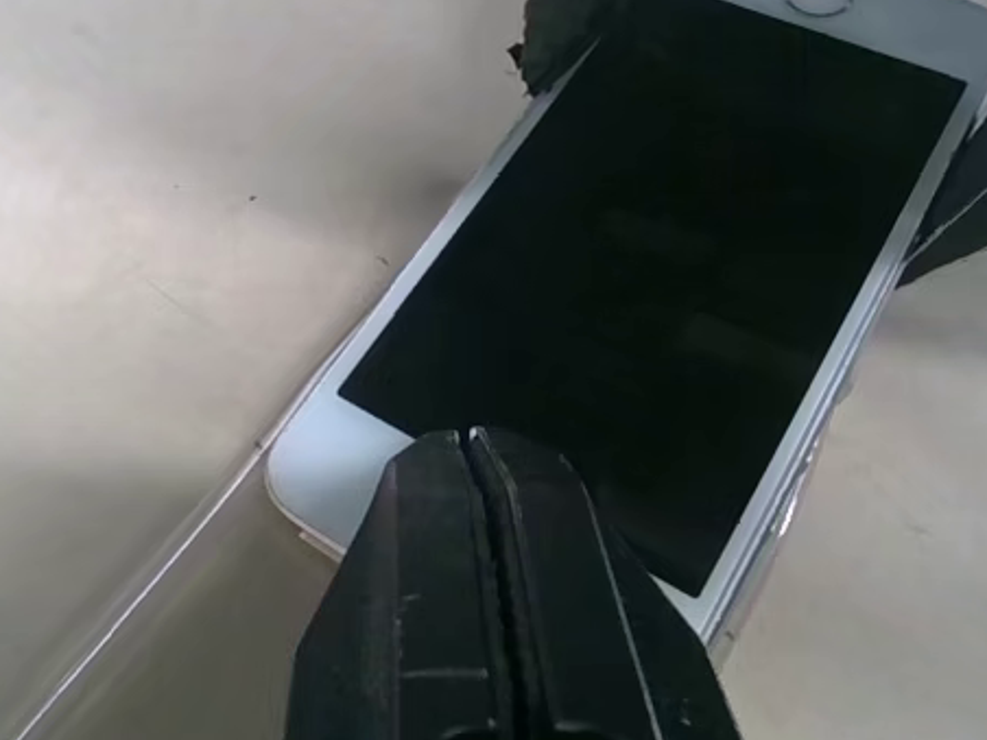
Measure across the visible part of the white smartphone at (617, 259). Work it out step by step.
Real size ≈ 5.6 cm
Edges: (465, 188), (848, 368)
Apparent size = √((848 - 465)² + (368 - 188)²) = 423 px
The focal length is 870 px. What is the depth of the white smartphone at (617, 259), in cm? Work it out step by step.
Depth = focal length · real size / apparent size = 870 · 5.6 / 423 = 11.5 cm
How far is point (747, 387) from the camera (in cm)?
10.2
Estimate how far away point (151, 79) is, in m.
0.146
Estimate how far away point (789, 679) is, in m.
0.097
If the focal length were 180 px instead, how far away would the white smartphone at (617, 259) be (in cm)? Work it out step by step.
Depth = focal length · real size / apparent size = 180 · 5.6 / 423 = 2.4 cm
